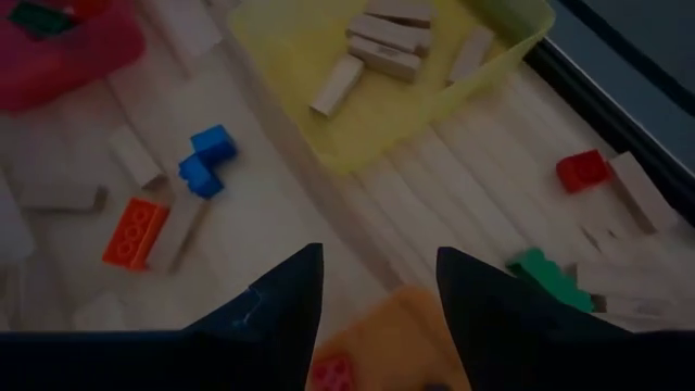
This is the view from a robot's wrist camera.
Imagine showing someone this image flipped left-to-right; which object would they see farther right, the tan wooden block at pixel (649, 207) or the plain wooden block at pixel (345, 72)?
the plain wooden block
If you were aiming the camera, would you swing it left or right to put the tan wooden block at pixel (649, 207) dead centre?
right
Scanning the photo from top to bottom, which of the blue brick at pixel (213, 142) or the tan wooden block at pixel (649, 207) would you reach last?
the tan wooden block
If the blue brick at pixel (213, 142) is to end up where the plain wooden block at pixel (345, 72) is now, must it go right or left in the camera view?
right
